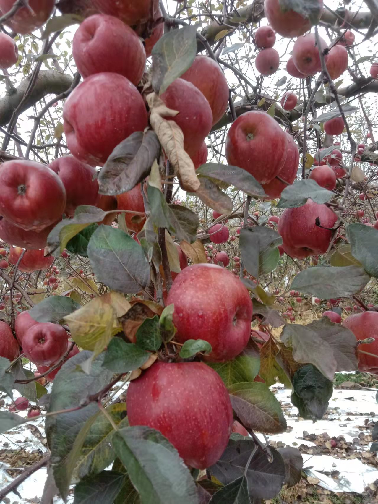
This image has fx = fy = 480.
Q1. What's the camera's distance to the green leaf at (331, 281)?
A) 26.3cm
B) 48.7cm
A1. B

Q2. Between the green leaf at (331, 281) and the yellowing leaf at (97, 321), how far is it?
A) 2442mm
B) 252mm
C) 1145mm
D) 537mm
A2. B

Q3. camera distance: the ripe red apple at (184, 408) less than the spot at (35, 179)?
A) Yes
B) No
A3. A

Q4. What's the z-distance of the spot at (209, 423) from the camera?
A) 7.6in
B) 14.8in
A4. B

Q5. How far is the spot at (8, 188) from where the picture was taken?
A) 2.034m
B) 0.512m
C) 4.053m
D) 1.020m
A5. B

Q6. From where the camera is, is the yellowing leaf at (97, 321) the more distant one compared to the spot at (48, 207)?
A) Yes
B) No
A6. B

